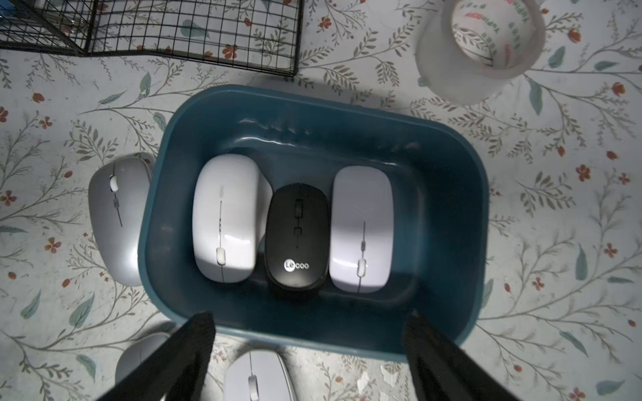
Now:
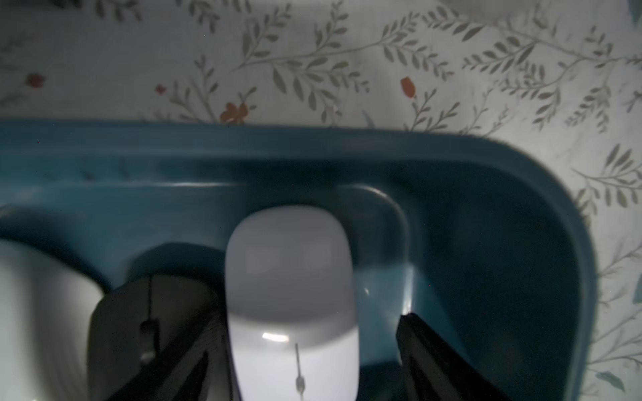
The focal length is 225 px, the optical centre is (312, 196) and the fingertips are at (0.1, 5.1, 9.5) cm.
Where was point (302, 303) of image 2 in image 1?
[368, 206]
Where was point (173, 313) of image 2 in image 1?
[309, 198]
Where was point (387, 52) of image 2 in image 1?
[412, 111]
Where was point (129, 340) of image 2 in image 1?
[290, 205]
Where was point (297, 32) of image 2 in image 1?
[372, 99]
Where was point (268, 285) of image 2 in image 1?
[353, 196]
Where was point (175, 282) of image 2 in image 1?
[310, 188]
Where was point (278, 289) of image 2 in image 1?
[358, 198]
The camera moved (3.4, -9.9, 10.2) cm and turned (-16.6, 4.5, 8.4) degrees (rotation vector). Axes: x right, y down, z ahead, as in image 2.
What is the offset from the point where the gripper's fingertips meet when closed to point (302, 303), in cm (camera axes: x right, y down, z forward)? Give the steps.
In image 1: (368, 206)
Lens distortion: small
With the camera's turn undone = (368, 206) rotated by (16.6, -4.5, -8.4) degrees = (347, 133)
Disparity in y = 133 - 303 = -170 px
Pixels from centre = 133 - 196 = -63 px
Depth = (focal length × move down - pixels from centre × move ahead) / disparity = (225 × (-9.9) - (-63) × 10.2) / (-170) = (-2227.5 - (-642.6)) / (-170) = -1584.9 / (-170) = 9.3 cm
Right of the camera ≈ -0.4 cm
Down from the camera ≈ 4.2 cm
Offset = (right, down, depth) - fingertips = (-0.4, 4.2, 9.3) - (0.1, 5.1, 9.5) = (-0.5, -0.9, -0.2) cm
Is that point where the fingertips would close? yes
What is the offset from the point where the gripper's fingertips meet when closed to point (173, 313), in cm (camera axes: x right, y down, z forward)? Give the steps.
In image 1: (309, 198)
Lens distortion: small
With the camera's turn undone = (309, 198) rotated by (16.6, -4.5, -8.4) degrees = (286, 133)
Disparity in y = 133 - 313 = -180 px
Pixels from centre = 133 - 196 = -63 px
Depth = (focal length × move down - pixels from centre × move ahead) / disparity = (225 × (-9.9) - (-63) × 10.2) / (-180) = (-2227.5 - (-642.6)) / (-180) = -1584.9 / (-180) = 8.8 cm
Right of the camera ≈ -5.5 cm
Down from the camera ≈ 4.3 cm
Offset = (right, down, depth) - fingertips = (-5.5, 4.3, 8.8) - (0.1, 5.1, 9.5) = (-5.6, -0.8, -0.7) cm
Is that point where the fingertips would close? no
